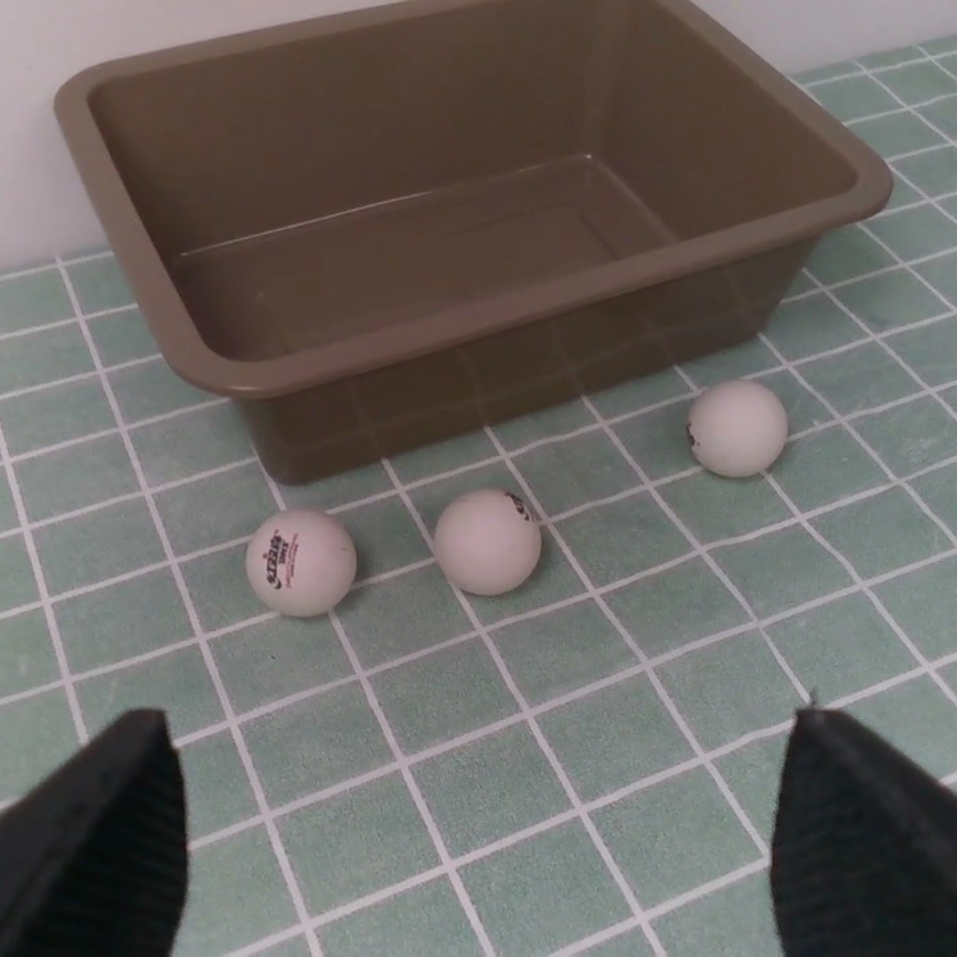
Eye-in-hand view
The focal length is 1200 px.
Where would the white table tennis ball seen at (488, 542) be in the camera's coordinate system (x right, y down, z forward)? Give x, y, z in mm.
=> (12, 18, 429)
